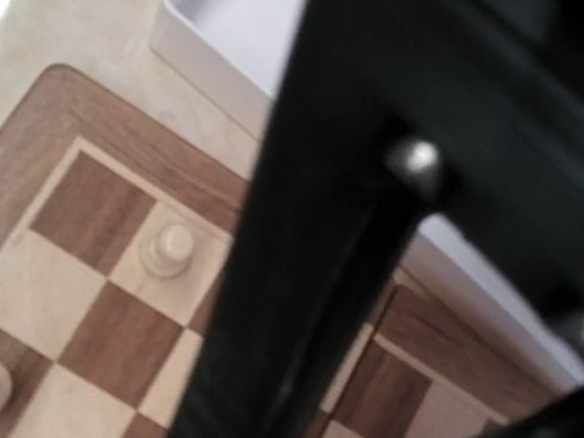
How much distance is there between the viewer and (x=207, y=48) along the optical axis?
228mm

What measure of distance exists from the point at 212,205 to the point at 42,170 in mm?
56

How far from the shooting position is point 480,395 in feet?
0.834

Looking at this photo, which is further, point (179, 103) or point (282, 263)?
point (179, 103)

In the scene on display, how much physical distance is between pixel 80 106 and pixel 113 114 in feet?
0.036

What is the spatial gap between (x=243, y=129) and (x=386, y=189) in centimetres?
20.0

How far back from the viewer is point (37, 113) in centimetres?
21.3

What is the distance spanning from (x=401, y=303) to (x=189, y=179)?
0.088m

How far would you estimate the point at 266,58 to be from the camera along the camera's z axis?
27.0cm

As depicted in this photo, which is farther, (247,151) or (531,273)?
(247,151)

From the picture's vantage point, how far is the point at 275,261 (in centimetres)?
7.0

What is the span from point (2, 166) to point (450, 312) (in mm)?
167

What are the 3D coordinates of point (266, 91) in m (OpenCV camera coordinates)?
(-0.009, -0.043, 0.231)

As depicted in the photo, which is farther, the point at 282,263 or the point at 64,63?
the point at 64,63

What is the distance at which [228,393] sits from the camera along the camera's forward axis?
76 millimetres

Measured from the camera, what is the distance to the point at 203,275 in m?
0.224

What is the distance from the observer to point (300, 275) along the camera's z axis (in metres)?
0.069

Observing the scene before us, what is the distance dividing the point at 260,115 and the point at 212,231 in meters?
0.048

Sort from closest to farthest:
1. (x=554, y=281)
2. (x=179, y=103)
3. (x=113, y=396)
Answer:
1. (x=554, y=281)
2. (x=113, y=396)
3. (x=179, y=103)

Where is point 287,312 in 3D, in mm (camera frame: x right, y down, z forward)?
(0, 10, 71)

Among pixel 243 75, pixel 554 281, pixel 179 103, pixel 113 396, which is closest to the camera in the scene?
pixel 554 281

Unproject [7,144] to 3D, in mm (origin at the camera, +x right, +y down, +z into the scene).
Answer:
(-90, -24, 208)

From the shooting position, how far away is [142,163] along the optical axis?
22.2cm
